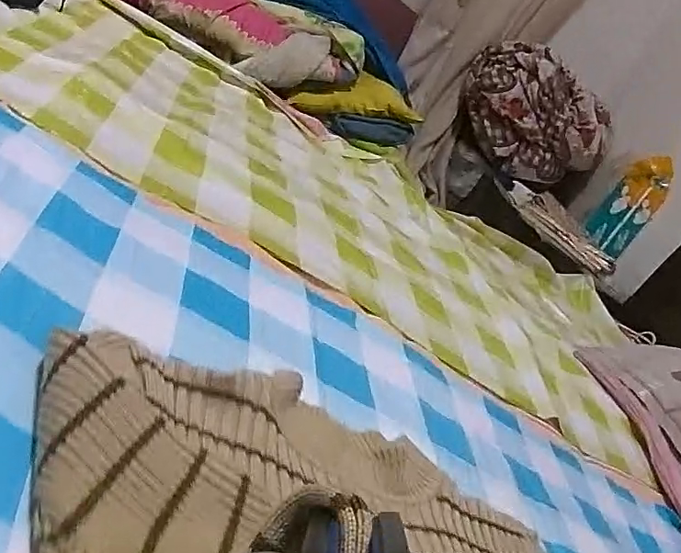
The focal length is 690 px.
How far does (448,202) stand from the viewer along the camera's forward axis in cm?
207.3

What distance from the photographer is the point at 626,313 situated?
63.35 inches

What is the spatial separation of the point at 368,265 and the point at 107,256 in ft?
1.199

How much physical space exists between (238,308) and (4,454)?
0.843 ft

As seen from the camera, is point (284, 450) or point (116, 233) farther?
point (116, 233)

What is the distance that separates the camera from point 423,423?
53.6cm

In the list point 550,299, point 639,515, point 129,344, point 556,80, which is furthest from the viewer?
point 556,80

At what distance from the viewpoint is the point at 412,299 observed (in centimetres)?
76.5

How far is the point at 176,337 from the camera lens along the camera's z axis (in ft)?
1.349

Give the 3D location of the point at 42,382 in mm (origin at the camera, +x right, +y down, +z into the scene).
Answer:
(-133, 44, 283)

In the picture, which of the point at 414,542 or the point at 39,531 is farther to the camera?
the point at 414,542

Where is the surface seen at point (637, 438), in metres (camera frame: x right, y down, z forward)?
(0.450, 0.236, 0.947)

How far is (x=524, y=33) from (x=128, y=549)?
2290 millimetres

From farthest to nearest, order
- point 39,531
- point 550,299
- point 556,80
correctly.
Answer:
1. point 556,80
2. point 550,299
3. point 39,531

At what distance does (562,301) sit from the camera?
143.4 centimetres

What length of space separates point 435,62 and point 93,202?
1.815 meters

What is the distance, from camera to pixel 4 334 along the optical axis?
1.008 feet

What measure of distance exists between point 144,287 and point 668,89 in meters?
2.110

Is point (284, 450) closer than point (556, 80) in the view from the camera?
Yes

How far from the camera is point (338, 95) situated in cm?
178.2

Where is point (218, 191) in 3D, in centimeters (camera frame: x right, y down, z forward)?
(-11.6, -8.3, 64.7)

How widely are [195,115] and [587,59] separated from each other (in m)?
1.933

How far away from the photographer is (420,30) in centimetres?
208.6
